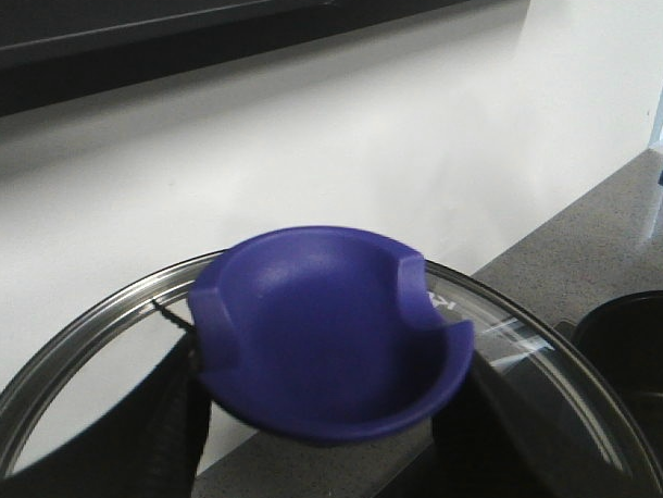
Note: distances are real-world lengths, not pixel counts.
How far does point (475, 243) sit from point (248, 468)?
1.036ft

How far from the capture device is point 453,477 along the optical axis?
0.327ft

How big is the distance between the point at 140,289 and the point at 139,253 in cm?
13.4

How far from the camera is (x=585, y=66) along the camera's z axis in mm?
585

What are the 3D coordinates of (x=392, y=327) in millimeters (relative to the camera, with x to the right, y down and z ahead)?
(13, 16, 112)

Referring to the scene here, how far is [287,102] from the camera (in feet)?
1.071

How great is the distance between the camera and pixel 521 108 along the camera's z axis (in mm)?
525

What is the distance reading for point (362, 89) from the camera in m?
0.367

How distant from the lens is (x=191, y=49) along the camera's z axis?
0.660 feet

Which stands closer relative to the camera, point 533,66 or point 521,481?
point 521,481

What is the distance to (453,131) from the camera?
0.462m

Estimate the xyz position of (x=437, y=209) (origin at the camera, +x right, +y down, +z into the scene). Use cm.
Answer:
(9.7, -3.7, 49.2)

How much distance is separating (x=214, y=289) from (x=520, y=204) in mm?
555

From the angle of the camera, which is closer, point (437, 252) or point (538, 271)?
point (437, 252)

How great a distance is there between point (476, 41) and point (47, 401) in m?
0.407

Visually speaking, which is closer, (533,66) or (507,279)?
(533,66)

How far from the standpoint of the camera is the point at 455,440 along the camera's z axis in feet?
0.324

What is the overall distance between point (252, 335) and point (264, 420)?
0.026 meters

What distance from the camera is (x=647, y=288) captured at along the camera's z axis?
55.4 cm

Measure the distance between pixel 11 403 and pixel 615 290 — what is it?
55.4 centimetres

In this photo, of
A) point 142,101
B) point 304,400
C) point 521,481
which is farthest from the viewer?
point 142,101

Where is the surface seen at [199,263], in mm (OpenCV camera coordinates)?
(-44, 5, 180)

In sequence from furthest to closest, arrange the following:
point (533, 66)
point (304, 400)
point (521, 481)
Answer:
point (533, 66), point (304, 400), point (521, 481)
